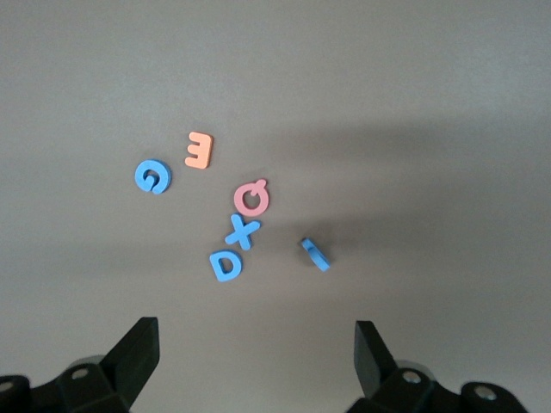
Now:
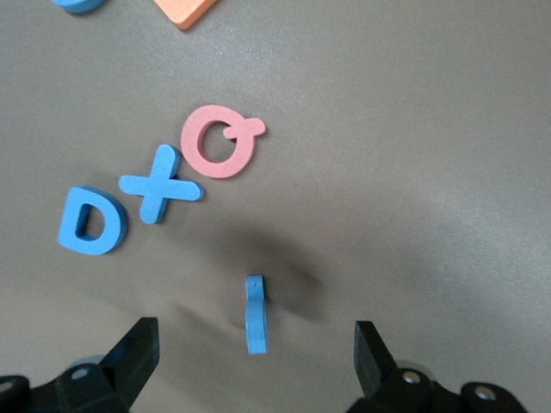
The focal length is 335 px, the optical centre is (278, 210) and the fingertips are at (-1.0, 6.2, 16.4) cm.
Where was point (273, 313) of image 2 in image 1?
[323, 249]
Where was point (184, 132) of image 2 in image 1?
[236, 204]
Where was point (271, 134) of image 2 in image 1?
[269, 180]
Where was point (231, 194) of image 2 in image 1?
[271, 215]
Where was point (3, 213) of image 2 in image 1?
[190, 285]
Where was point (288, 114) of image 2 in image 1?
[270, 167]
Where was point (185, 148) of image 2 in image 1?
[240, 210]
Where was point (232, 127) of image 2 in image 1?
[253, 190]
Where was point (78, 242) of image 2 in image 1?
[226, 275]
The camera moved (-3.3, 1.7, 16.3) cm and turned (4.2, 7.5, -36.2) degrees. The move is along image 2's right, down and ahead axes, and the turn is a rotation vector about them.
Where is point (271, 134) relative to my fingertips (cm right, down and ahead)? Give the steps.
Same point in image 1: (269, 180)
Lens distortion: small
Corrected for the turn = (269, 180) rotated by (-4.2, -7.5, 36.2) degrees = (240, 190)
Disparity in y = 190 - 134 = 56 px
Pixels from centre = 190 - 210 = -20 px
Depth = (focal length * move down - pixels from centre * move ahead) / disparity = (335 * 1.7 - (-20) * 16.3) / 56 = (569.5 - (-326)) / 56 = 895.5 / 56 = 16.0 cm
Right of the camera = (x - centre x) * depth / focal length = (271 - 278) * 16.0 / 335 = -0.3 cm
Down from the camera = (y - centre y) * depth / focal length = (134 - 210) * 16.0 / 335 = -3.6 cm
Offset = (right, down, depth) - fingertips = (-0.3, -3.6, 16.0) - (-1.0, 6.2, 16.4) = (0.7, -9.8, -0.4) cm
Between the fingers? no
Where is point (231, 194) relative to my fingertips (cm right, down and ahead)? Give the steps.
Same point in image 1: (271, 215)
Lens distortion: small
Corrected for the turn = (271, 215) rotated by (-4.2, -7.5, 36.2) degrees = (220, 220)
Disparity in y = 220 - 194 = 26 px
Pixels from centre = 220 - 210 = 10 px
Depth = (focal length * move down - pixels from centre * move ahead) / disparity = (335 * 1.7 - 10 * 16.3) / 26 = (569.5 - 163) / 26 = 406.5 / 26 = 15.6 cm
Right of the camera = (x - centre x) * depth / focal length = (231 - 278) * 15.6 / 335 = -2.2 cm
Down from the camera = (y - centre y) * depth / focal length = (194 - 210) * 15.6 / 335 = -0.7 cm
Offset = (right, down, depth) - fingertips = (-2.2, -0.7, 15.6) - (-1.0, 6.2, 16.4) = (-1.2, -6.9, -0.8) cm
Between the fingers? no
